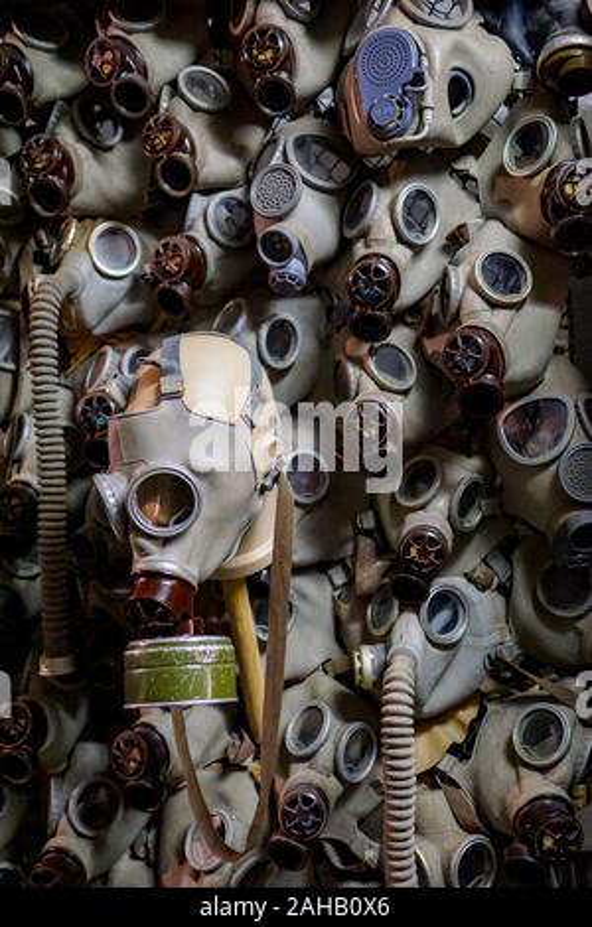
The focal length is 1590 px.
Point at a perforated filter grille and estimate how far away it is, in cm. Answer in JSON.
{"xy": [387, 60], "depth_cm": 167.1}
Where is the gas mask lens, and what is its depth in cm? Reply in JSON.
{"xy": [164, 501], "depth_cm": 157.4}
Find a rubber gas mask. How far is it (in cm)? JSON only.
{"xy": [322, 766], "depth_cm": 179.0}
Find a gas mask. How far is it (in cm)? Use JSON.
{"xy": [190, 507], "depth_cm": 156.7}
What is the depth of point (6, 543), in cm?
192.1
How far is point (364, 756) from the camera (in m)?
1.813
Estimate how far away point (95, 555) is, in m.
1.848
